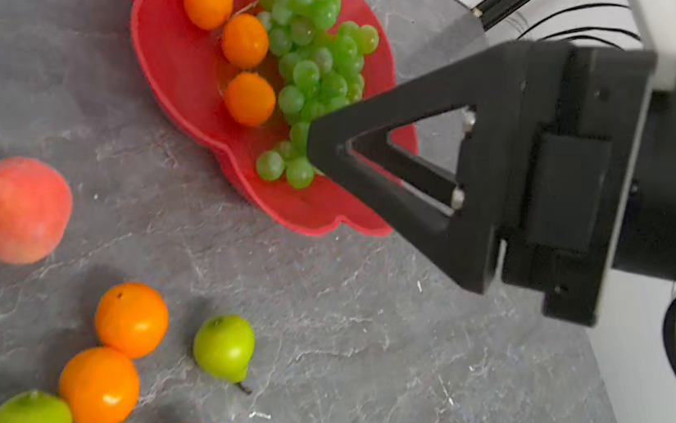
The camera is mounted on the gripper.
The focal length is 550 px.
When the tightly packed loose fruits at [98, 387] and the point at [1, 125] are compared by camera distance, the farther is the point at [1, 125].
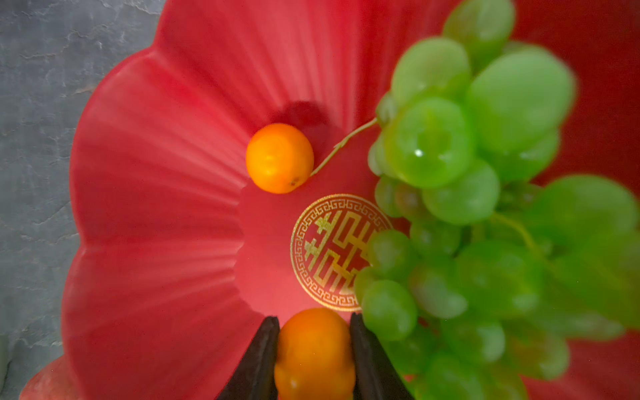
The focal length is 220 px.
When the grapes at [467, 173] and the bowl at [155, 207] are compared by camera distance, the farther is the bowl.
